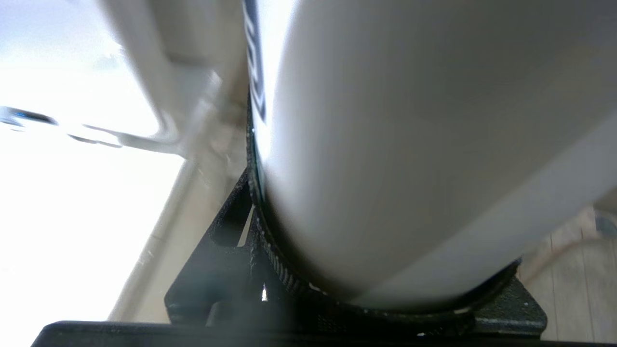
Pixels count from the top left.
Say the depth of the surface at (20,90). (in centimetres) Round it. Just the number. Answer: 23
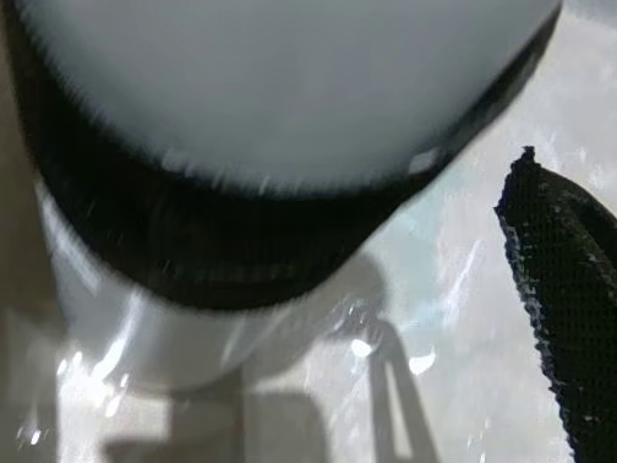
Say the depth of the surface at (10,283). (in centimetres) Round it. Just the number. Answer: 23
